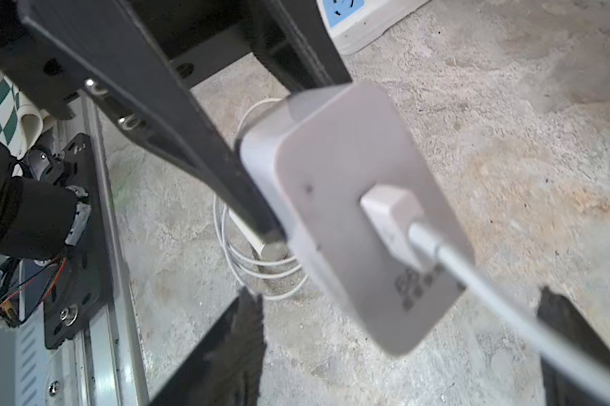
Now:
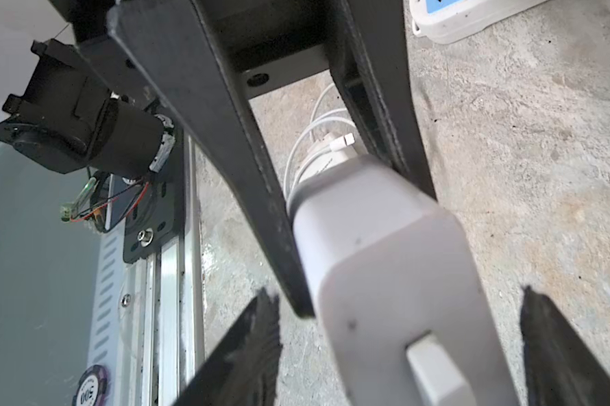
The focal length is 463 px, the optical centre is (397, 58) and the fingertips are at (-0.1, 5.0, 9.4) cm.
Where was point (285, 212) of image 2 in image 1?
[229, 148]
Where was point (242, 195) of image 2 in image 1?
[184, 136]
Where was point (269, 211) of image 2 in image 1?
[213, 146]
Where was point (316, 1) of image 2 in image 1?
out of view
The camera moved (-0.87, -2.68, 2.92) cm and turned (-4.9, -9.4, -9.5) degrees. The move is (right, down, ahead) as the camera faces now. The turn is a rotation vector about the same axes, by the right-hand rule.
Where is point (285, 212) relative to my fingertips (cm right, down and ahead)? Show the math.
In image 1: (229, 148)
Lens distortion: small
Without the rotation = (229, 148) rotated by (4.9, 9.4, 9.5) degrees = (303, 83)
Shift in y = 83 - 212 = -129 px
Pixels from centre = 83 - 58 = 25 px
Depth = (focal length · move down - pixels from centre · move ahead) / shift = (463 · (-2.68) - 25 · 2.92) / (-129) = (-1240.84 - 73) / (-129) = -1313.84 / (-129) = 10.2 cm
Right of the camera ≈ -2.5 cm
Down from the camera ≈ 3.2 cm
Offset = (right, down, depth) - fingertips = (-2.5, 3.2, 10.2) - (-0.1, 5.0, 9.4) = (-2.4, -1.8, 0.8) cm
Between the fingers? no
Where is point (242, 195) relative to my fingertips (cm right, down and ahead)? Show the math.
In image 1: (184, 136)
Lens distortion: small
Without the rotation = (184, 136) rotated by (4.9, 9.4, 9.5) degrees = (265, 65)
Shift in y = 65 - 195 = -130 px
Pixels from centre = 65 - 58 = 7 px
Depth = (focal length · move down - pixels from centre · move ahead) / shift = (463 · (-2.68) - 7 · 2.92) / (-130) = (-1240.84 - 20.44) / (-130) = -1261.28 / (-130) = 9.7 cm
Right of the camera ≈ -3.2 cm
Down from the camera ≈ 2.7 cm
Offset = (right, down, depth) - fingertips = (-3.2, 2.7, 9.7) - (-0.1, 5.0, 9.4) = (-3.1, -2.3, 0.3) cm
Between the fingers? no
